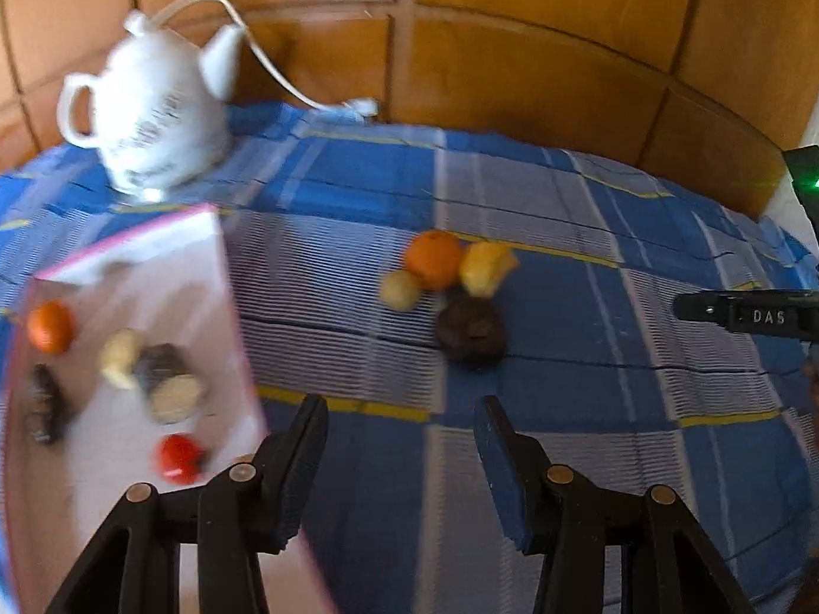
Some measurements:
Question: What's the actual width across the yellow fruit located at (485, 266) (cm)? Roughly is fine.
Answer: 3 centimetres

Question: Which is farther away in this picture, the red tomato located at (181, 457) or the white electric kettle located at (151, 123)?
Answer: The white electric kettle

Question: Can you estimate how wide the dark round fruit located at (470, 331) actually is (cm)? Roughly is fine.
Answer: 4 centimetres

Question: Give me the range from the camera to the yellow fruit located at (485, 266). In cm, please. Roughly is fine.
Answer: 22 centimetres

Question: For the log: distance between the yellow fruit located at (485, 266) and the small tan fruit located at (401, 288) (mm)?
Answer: 54 millimetres

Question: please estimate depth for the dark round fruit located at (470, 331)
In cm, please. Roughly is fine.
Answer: 20 centimetres

